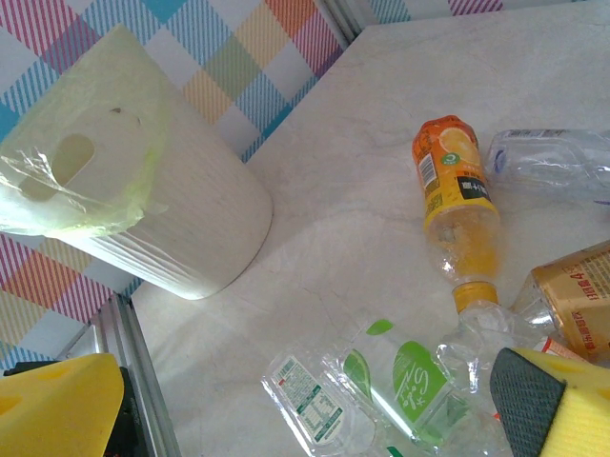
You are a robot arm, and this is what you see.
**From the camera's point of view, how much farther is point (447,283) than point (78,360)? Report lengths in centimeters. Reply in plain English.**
From the camera, point (447,283) is more distant than point (78,360) by 25.8 cm.

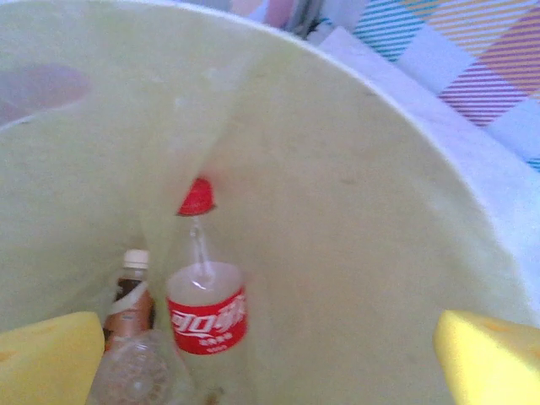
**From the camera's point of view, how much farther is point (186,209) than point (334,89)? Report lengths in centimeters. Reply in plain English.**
From the camera, point (186,209) is more distant than point (334,89) by 9.2 cm.

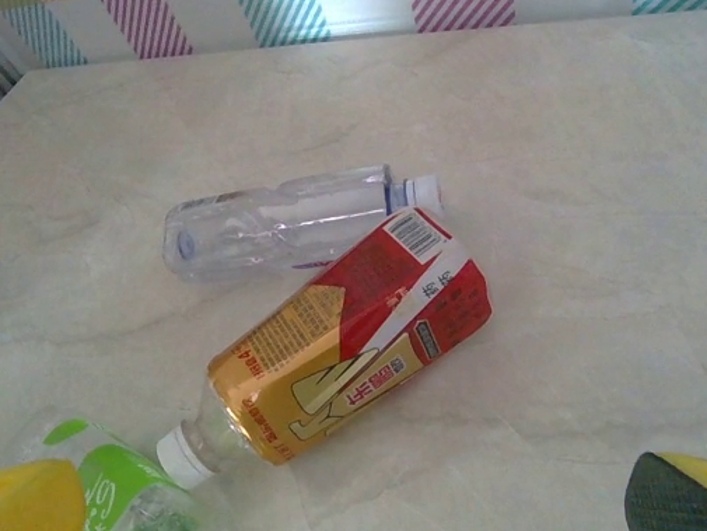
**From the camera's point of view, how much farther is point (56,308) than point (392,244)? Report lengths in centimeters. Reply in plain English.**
From the camera, point (56,308) is more distant than point (392,244) by 15.2 cm.

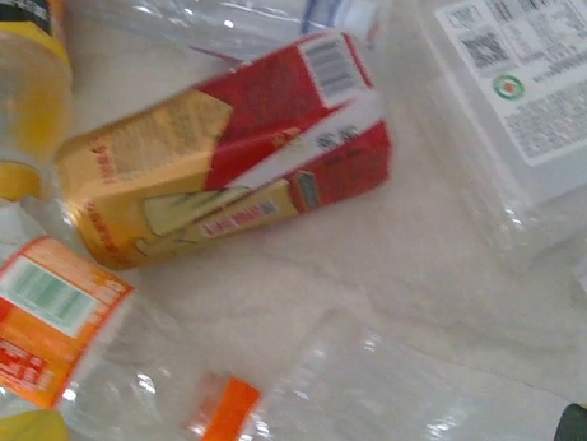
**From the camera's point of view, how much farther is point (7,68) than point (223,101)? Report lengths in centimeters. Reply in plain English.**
From the camera, point (7,68) is more distant than point (223,101) by 4.4 cm.

